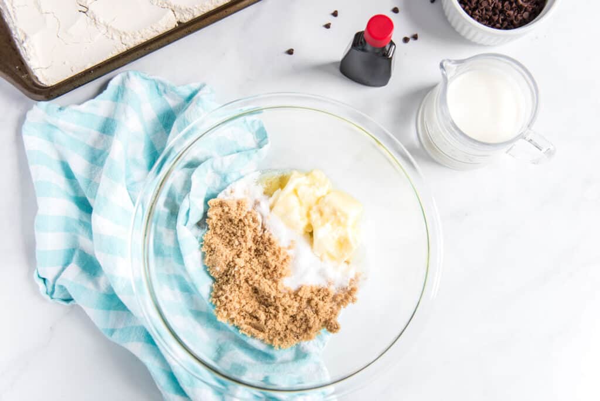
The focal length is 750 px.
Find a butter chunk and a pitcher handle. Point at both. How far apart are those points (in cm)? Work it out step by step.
Butter chunk: pixel (336, 226), depth ≈ 62.6 cm
Pitcher handle: pixel (533, 149), depth ≈ 64.9 cm
Difference in the image plane ≈ 18.4 cm
Depth difference = 64.9 − 62.6 = 2.3 cm
Distance = √(difference in the image plane² + depth difference²) = √(18.4² + 2.3²) = 18.5 cm
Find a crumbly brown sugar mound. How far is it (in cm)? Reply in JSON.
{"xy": [262, 280], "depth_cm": 61.7}
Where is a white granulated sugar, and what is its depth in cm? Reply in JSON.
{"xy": [286, 236], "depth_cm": 62.8}
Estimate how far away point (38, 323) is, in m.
0.66
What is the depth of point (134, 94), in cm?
65.2
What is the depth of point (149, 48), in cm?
66.2
